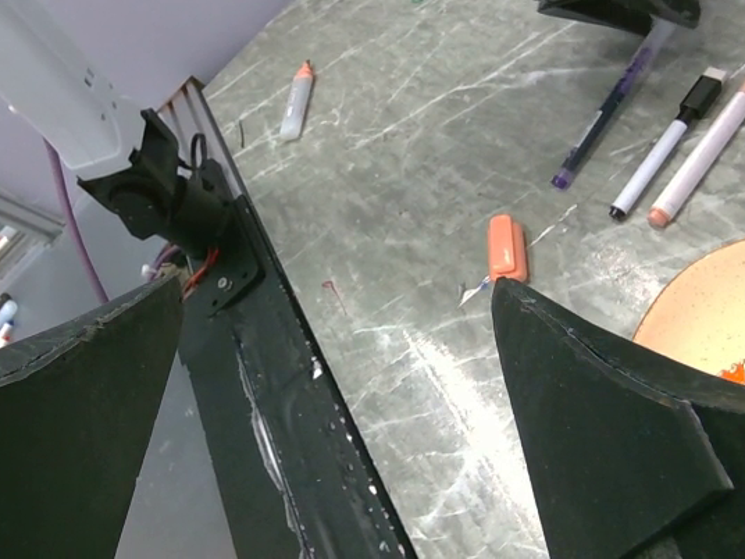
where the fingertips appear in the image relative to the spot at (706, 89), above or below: below
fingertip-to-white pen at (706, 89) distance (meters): 0.30
